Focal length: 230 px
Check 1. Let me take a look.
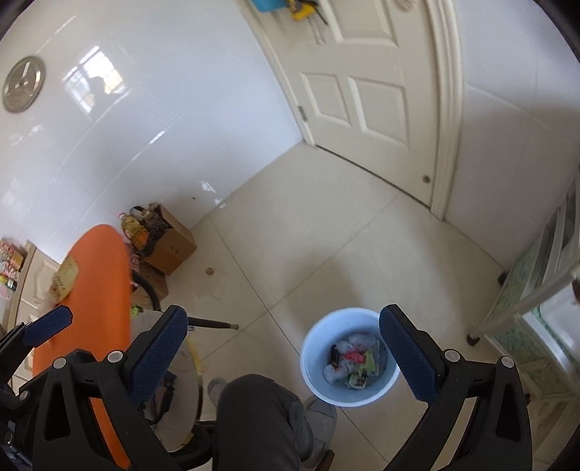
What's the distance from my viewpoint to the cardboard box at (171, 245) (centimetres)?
around 113 cm
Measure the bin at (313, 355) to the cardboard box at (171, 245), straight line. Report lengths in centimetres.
around 94 cm
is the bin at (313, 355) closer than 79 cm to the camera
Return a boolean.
true
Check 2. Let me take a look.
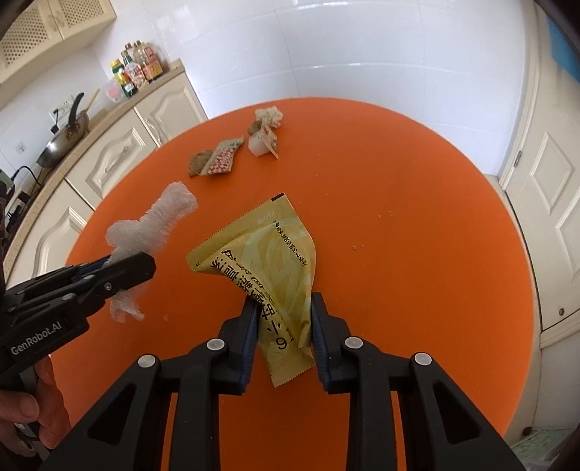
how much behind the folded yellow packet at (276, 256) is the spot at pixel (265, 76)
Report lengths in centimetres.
around 82 cm
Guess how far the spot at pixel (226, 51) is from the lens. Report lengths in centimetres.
around 82 cm
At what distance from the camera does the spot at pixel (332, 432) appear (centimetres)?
around 9 cm
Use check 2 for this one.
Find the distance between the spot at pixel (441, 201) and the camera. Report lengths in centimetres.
around 16 cm
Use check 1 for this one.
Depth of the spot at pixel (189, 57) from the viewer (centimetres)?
around 82 cm
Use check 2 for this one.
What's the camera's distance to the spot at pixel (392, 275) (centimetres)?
around 14 cm
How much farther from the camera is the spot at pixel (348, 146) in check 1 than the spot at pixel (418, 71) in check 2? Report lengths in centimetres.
42 cm
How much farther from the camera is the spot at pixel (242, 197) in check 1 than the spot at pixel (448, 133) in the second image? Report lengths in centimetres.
47 cm
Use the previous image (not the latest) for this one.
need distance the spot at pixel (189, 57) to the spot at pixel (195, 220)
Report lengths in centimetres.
around 99 cm
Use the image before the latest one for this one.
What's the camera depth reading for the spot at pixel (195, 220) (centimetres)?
around 140 cm
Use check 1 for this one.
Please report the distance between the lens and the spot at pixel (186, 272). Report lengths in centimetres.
around 121 cm
